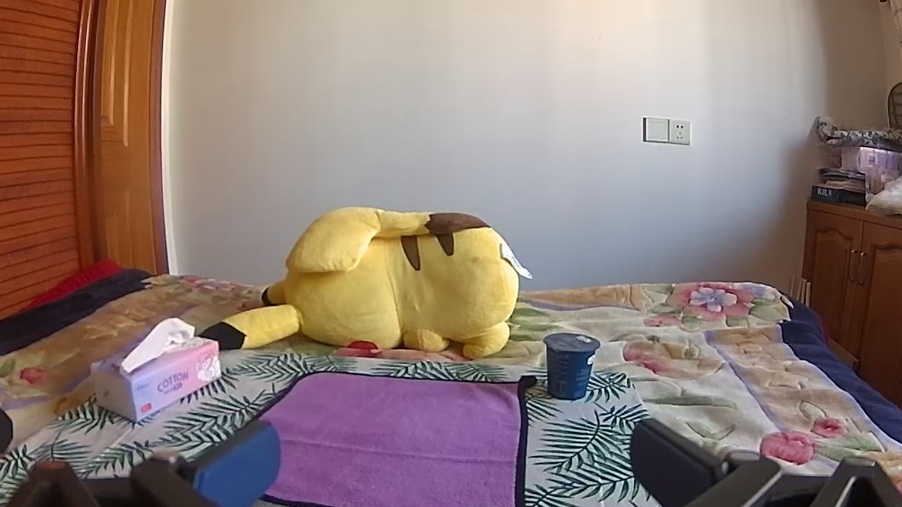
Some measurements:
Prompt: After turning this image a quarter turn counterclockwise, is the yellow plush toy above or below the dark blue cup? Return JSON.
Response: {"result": "below"}

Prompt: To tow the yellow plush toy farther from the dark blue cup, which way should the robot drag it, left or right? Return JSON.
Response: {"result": "left"}

